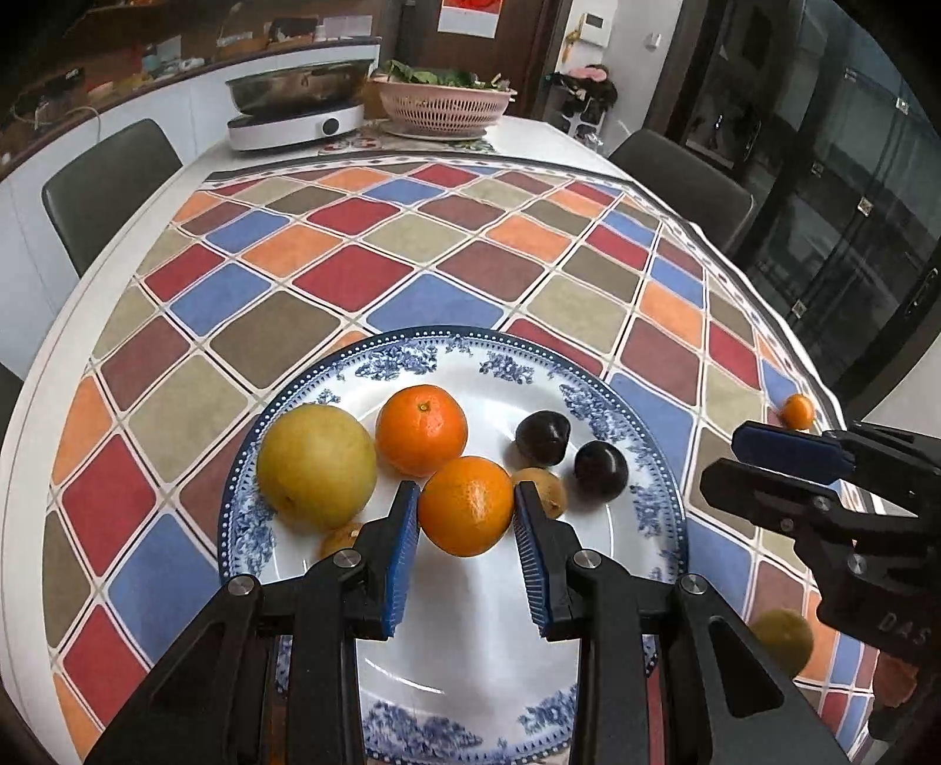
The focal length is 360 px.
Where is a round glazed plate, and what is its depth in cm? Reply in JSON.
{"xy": [465, 684], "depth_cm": 11.0}
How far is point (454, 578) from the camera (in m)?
0.14
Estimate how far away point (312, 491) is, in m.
0.12
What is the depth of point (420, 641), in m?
0.12
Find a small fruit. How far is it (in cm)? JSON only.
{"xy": [465, 503], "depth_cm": 10.3}
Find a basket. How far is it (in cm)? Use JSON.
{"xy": [442, 110], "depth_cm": 41.5}
